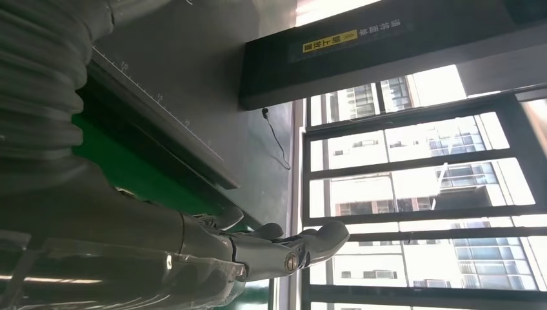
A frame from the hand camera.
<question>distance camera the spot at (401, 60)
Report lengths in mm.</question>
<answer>453</answer>
